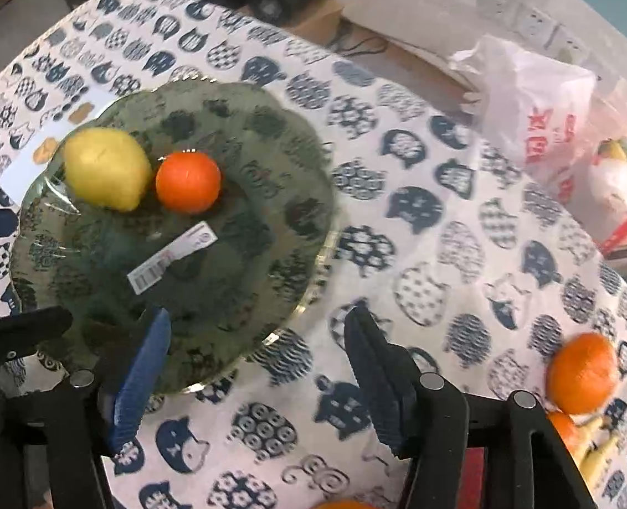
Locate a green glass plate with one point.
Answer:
[282,179]

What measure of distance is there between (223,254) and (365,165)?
0.129 m

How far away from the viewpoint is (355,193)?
25.1cm

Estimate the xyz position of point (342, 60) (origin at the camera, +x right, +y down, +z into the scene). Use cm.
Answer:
(3.3, -17.9, 28.1)

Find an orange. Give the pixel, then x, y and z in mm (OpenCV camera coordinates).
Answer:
[189, 182], at (-84, -49, 217)

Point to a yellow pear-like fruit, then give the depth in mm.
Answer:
(106,169), 209 mm

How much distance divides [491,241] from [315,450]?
189mm

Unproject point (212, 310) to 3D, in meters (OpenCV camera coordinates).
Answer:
(-0.068, 0.039, 0.225)

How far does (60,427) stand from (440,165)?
0.883 ft

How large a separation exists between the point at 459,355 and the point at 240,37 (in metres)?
0.348

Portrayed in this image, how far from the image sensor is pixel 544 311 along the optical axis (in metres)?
0.229

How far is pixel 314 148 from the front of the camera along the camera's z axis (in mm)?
214

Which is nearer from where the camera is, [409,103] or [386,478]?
[386,478]

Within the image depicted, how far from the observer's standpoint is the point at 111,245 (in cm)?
24.2

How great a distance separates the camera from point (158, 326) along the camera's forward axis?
10.0 centimetres

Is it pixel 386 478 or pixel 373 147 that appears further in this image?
pixel 373 147

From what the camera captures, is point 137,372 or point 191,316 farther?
point 191,316

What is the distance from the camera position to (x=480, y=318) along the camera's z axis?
22.3 centimetres

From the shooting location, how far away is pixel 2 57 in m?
0.851

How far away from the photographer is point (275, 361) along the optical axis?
0.203 meters
